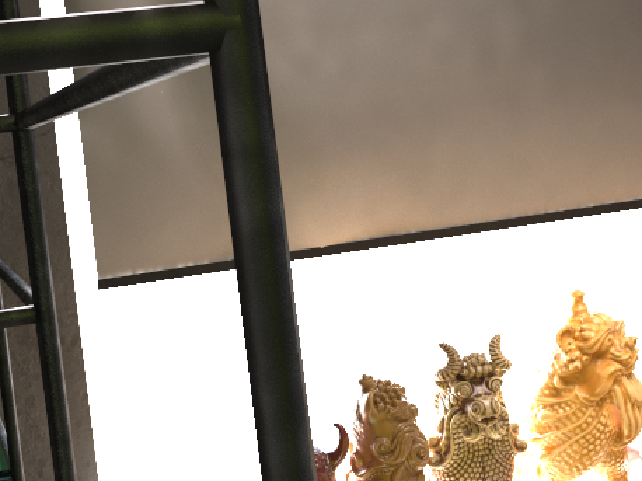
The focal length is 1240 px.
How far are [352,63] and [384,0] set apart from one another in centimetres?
23

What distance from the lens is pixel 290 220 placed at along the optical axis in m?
3.72

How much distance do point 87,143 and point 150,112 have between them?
0.21 meters

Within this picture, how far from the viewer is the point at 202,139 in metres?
3.63

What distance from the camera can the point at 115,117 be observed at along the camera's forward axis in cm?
353

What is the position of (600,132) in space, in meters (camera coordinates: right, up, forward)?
(0.89, 0.35, 4.04)

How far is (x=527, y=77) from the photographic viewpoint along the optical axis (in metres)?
3.95

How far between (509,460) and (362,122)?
1084 millimetres

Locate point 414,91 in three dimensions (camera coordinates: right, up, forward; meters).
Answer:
(0.29, 0.46, 3.82)

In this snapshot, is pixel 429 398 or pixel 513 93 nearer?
pixel 513 93

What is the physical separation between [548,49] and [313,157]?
87 cm

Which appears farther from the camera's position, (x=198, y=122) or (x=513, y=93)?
(x=513, y=93)

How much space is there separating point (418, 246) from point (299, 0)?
96 cm

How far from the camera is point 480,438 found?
10.6 feet

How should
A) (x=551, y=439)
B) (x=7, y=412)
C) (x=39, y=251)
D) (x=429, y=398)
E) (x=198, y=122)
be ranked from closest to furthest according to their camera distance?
(x=39, y=251) → (x=7, y=412) → (x=551, y=439) → (x=198, y=122) → (x=429, y=398)

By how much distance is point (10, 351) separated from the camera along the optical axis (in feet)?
11.4

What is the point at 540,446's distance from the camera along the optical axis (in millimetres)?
3379

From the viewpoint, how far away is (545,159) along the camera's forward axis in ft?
13.1

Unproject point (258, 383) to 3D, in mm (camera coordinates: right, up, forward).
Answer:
(-13, -29, 257)

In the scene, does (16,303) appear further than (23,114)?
Yes

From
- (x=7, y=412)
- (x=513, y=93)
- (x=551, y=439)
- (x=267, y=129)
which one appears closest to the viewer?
(x=267, y=129)

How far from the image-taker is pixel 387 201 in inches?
150

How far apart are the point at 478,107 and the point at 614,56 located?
19.9 inches
